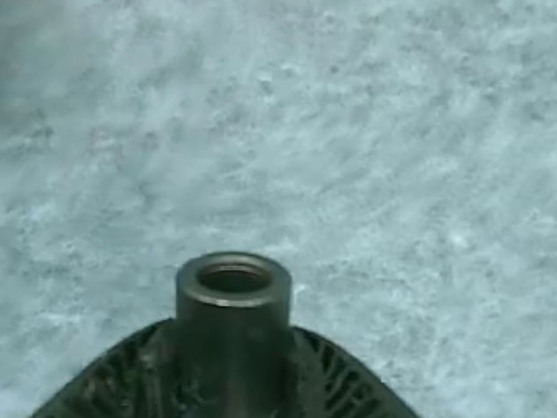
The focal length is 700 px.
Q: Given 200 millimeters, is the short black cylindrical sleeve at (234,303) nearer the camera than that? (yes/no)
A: yes
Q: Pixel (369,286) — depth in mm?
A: 157 millimeters or so.
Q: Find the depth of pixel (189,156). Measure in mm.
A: 162 millimeters or so.
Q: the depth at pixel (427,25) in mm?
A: The depth is 159 millimeters.
